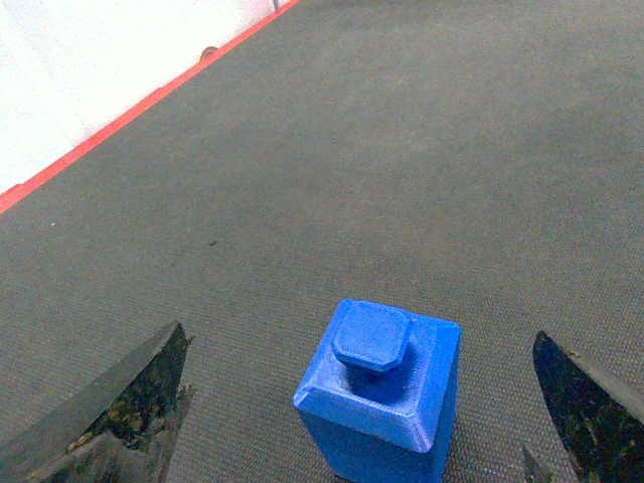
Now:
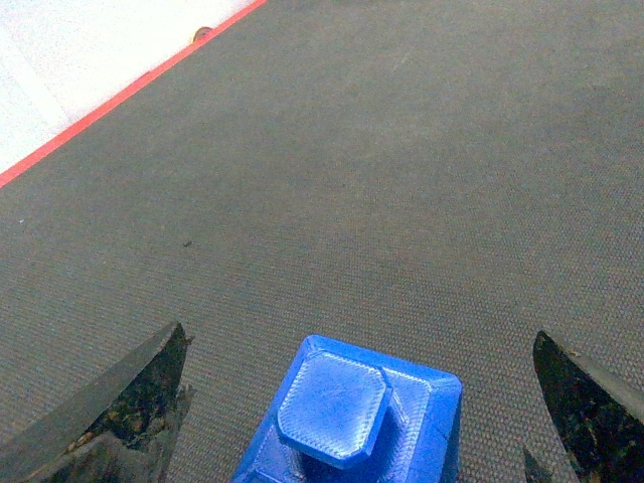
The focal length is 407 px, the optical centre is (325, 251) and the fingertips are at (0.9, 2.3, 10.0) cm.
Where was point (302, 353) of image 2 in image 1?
[344, 306]
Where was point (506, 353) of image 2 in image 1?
[493, 327]
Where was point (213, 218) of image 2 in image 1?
[235, 221]
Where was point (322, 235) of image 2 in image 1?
[334, 235]
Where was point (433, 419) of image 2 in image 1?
[440, 349]
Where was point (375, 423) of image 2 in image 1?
[403, 343]
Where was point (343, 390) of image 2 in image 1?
[378, 324]
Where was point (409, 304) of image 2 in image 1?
[411, 290]
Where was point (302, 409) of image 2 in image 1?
[351, 336]
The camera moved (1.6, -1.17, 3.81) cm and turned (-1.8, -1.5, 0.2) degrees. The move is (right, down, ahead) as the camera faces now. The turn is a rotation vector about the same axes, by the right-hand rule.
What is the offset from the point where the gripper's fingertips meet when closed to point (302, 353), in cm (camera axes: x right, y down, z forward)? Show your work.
In image 1: (344, 306)
Lens distortion: small
Corrected for the turn = (344, 306) rotated by (1.8, 1.5, -0.2) degrees = (355, 293)
Disparity in y = 293 - 353 = -60 px
Pixels from centre = 293 - 251 = 42 px
Depth = (focal length * move down - pixels from centre * move ahead) / disparity = (407 * (-1.17) - 42 * 3.81) / (-60) = (-476.19 - 160.02) / (-60) = -636.21 / (-60) = 10.6 cm
Right of the camera = (x - centre x) * depth / focal length = (302 - 325) * 10.6 / 407 = -0.6 cm
Down from the camera = (y - centre y) * depth / focal length = (353 - 251) * 10.6 / 407 = 2.7 cm
From the fingertips = (right, down, depth) - fingertips = (-0.6, 2.7, 10.6) - (0.9, 2.3, 10.0) = (-1.5, 0.4, 0.6) cm
Between the fingers? yes
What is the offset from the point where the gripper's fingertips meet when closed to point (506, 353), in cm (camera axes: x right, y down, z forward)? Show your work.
In image 1: (493, 327)
Lens distortion: small
Corrected for the turn = (493, 327) rotated by (1.8, 1.5, -0.2) degrees = (505, 314)
Disparity in y = 314 - 353 = -39 px
Pixels from centre = 314 - 251 = 63 px
Depth = (focal length * move down - pixels from centre * move ahead) / disparity = (407 * (-1.17) - 63 * 3.81) / (-39) = (-476.19 - 240.03) / (-39) = -716.22 / (-39) = 18.4 cm
Right of the camera = (x - centre x) * depth / focal length = (506 - 325) * 18.4 / 407 = 8.2 cm
Down from the camera = (y - centre y) * depth / focal length = (353 - 251) * 18.4 / 407 = 4.6 cm
From the fingertips = (right, down, depth) - fingertips = (8.2, 4.6, 18.4) - (0.9, 2.3, 10.0) = (7.3, 2.3, 8.4) cm
Between the fingers? no
